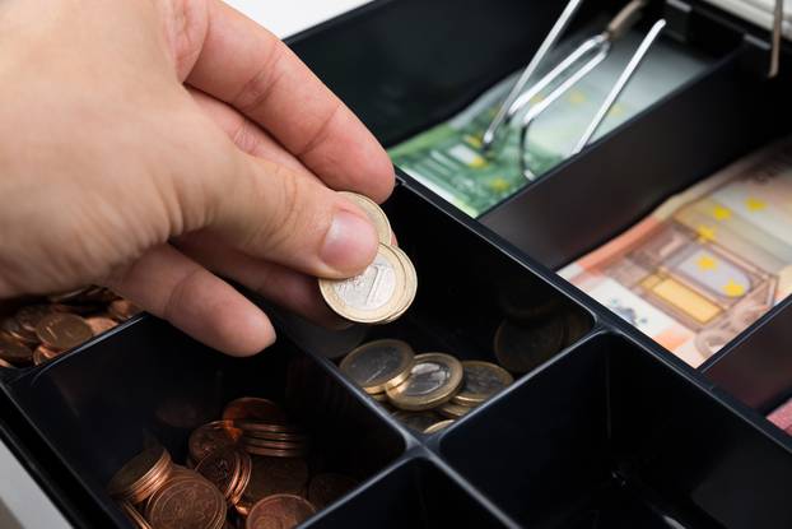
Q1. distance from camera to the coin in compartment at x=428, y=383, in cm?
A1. ~44.4 centimeters

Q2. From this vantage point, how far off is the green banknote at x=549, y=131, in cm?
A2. ~56.0 centimeters

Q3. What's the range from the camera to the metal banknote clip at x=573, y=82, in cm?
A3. ~54.5 centimeters

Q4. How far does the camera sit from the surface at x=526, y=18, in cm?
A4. ~57.2 centimeters

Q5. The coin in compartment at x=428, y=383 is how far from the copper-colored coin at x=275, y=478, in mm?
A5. ~49 millimeters

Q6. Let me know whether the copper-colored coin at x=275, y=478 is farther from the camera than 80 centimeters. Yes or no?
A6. no

